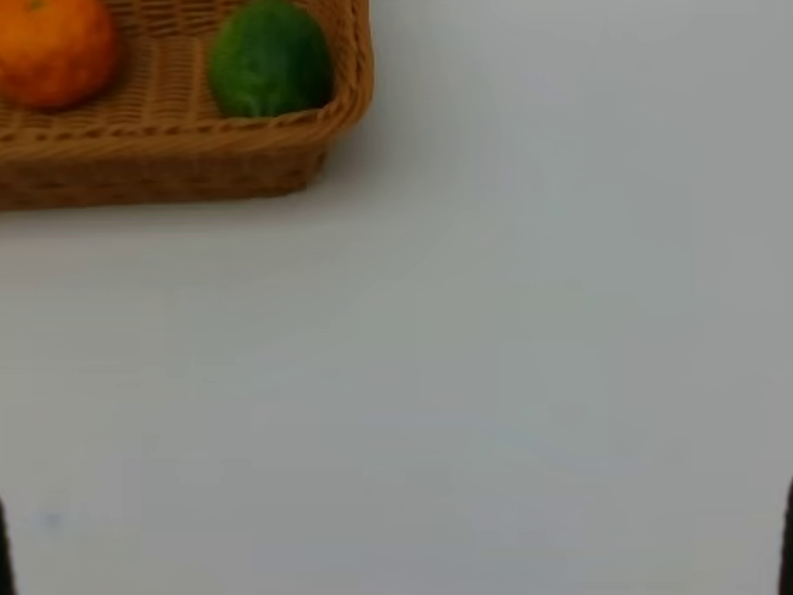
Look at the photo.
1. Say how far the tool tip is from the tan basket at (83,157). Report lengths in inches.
15.3
